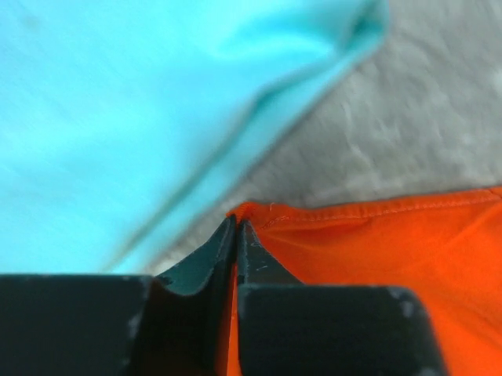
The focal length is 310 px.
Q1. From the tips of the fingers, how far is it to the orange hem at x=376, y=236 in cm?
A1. 7.1 cm.

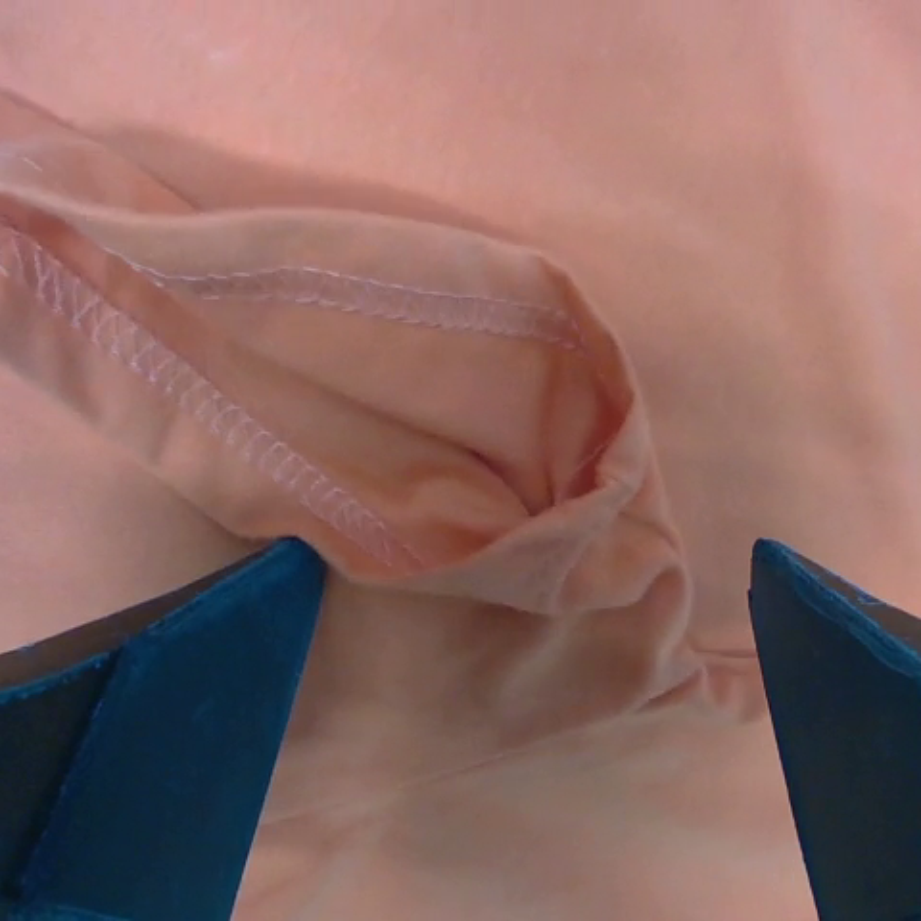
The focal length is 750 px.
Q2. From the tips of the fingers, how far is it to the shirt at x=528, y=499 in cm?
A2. 2.2 cm.

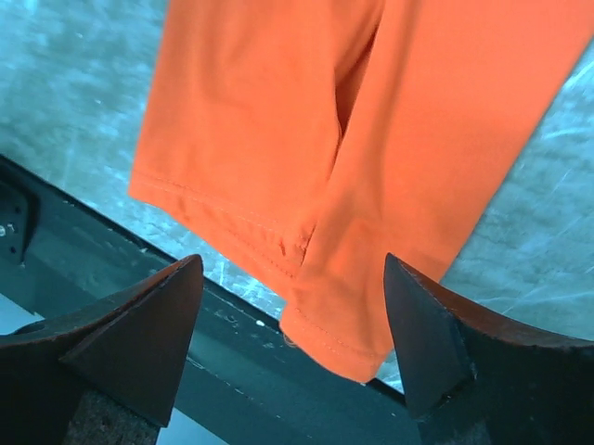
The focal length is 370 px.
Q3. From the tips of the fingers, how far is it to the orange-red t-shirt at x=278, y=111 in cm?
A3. 10.4 cm.

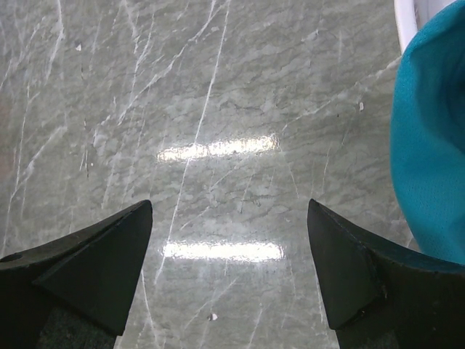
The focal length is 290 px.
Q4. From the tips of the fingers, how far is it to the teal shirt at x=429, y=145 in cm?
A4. 9.9 cm.

